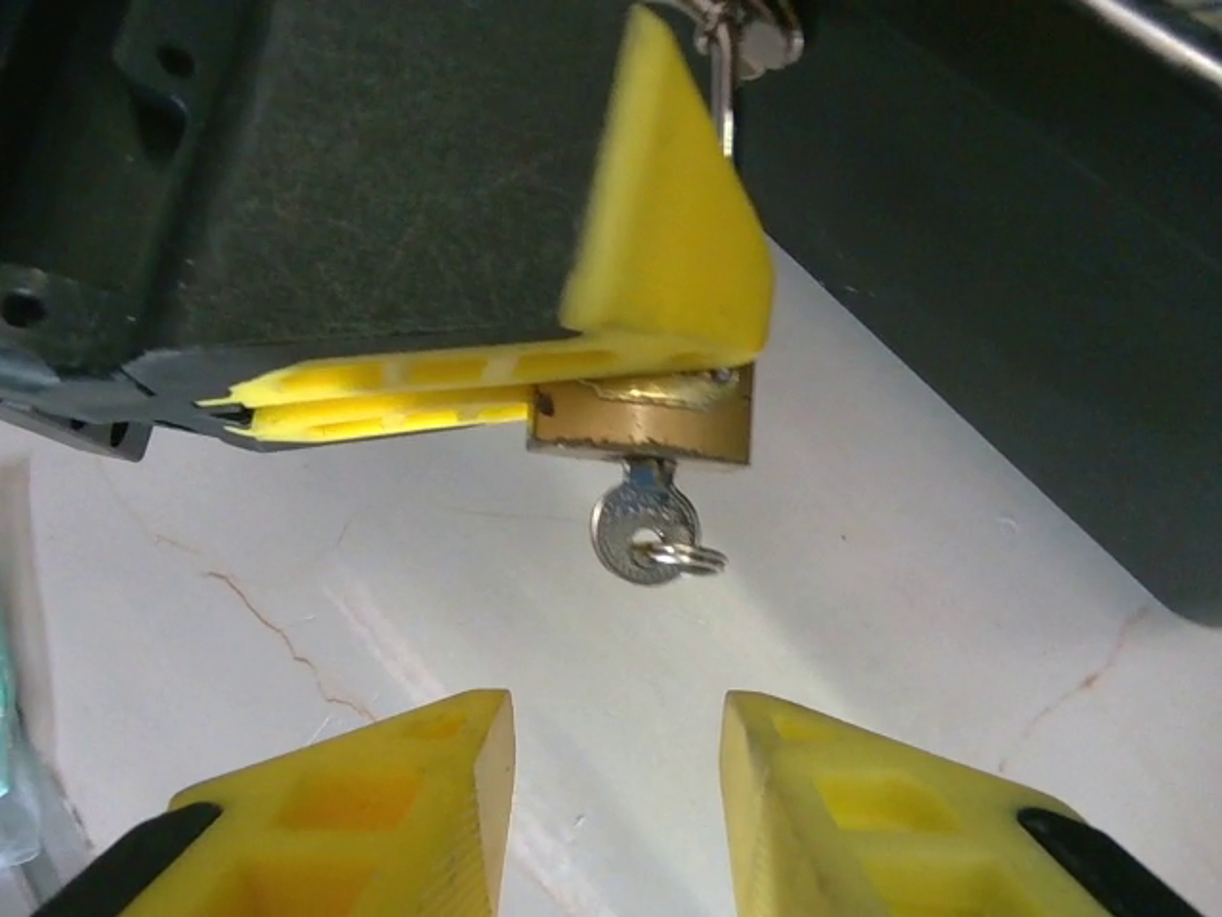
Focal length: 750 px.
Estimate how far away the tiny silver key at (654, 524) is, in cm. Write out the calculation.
Physical size ~ 1.5 cm
Edges: (599, 555), (693, 504)
Apparent size = sqrt((693 - 599)**2 + (555 - 504)**2) = 107 px
Depth = focal length * physical size / apparent size = 750 * 1.5 / 107 = 10.5 cm
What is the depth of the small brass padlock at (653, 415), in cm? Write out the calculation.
Physical size ~ 2.9 cm
Edges: (531, 415), (751, 415)
Apparent size = 751 - 531 = 220 px
Depth = focal length * physical size / apparent size = 750 * 2.9 / 220 = 9.9 cm
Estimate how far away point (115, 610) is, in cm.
19.8
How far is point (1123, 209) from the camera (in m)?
0.084
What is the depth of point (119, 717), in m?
0.190
